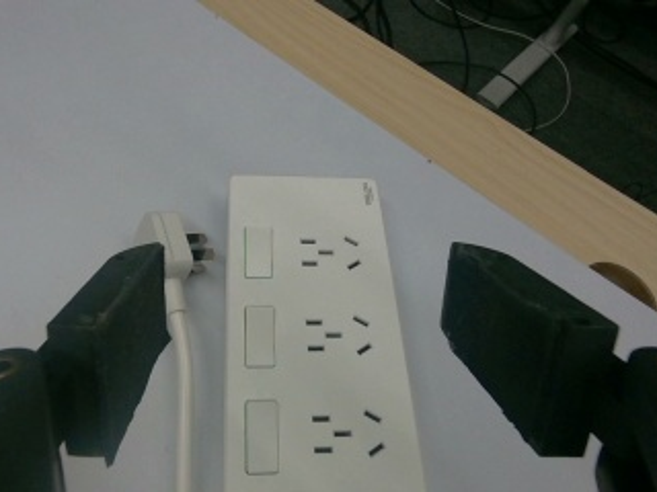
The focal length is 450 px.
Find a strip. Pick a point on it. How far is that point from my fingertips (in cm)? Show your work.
Where the fingertips would meet: pixel (299, 271), depth ≈ 11.2 cm
Strip: pixel (323, 339), depth ≈ 21.2 cm
Ahead = object depth − fingertip depth = 21.2 − 11.2 = 10.0 cm
Right of the fingertips ≈ 1.9 cm
Down from the fingertips ≈ 3.8 cm
Distance = √(ahead² + right² + down²) = √(10.0² + 1.9² + 3.8²) = 10.9 cm
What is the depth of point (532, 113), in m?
1.19
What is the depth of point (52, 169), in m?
0.27
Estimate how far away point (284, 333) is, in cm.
21.2
